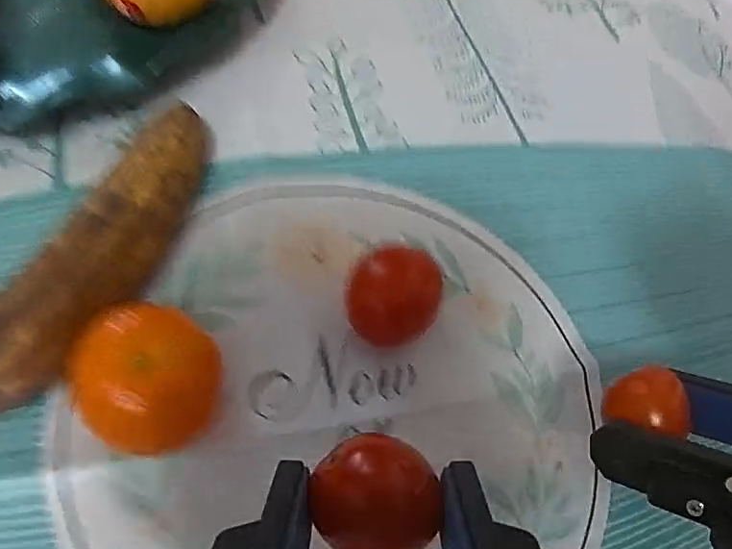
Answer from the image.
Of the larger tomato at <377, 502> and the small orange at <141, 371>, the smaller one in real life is the larger tomato.
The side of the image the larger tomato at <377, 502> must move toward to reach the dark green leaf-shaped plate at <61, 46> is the left.
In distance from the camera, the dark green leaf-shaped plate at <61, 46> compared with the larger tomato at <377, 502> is farther.
